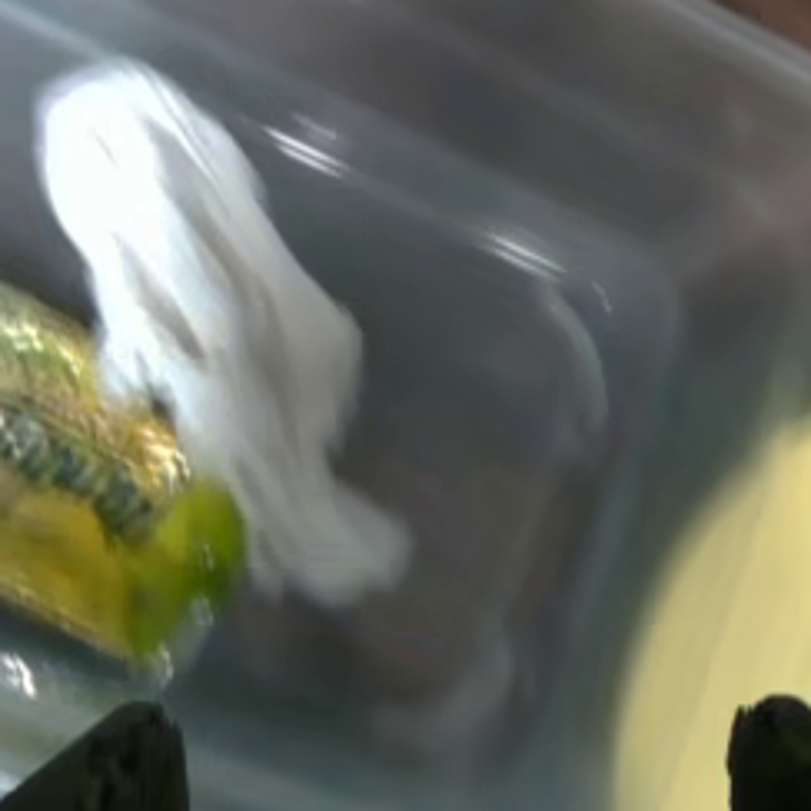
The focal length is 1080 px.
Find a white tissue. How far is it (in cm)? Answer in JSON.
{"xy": [231, 340], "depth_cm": 21.5}
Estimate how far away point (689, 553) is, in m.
0.239
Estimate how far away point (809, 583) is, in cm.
24.9
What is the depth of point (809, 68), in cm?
28.3
